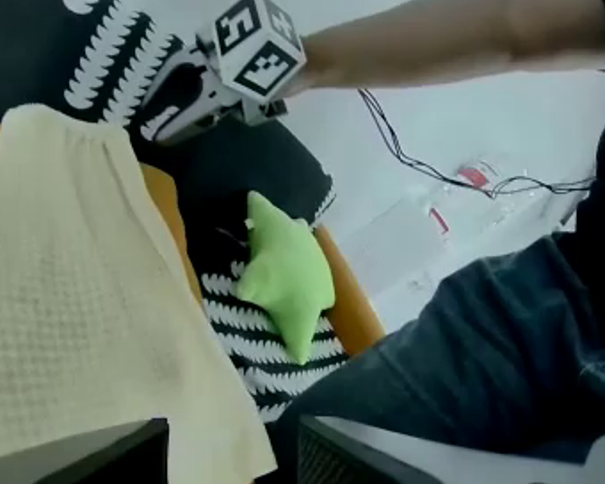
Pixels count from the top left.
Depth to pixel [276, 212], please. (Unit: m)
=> 0.615 meters.
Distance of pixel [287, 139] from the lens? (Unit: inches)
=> 24.8 inches.
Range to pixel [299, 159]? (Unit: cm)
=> 68.7 centimeters.
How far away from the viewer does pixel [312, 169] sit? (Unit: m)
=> 0.737 meters.
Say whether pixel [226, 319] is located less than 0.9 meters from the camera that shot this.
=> Yes.
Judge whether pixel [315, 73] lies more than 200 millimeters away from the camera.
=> Yes.
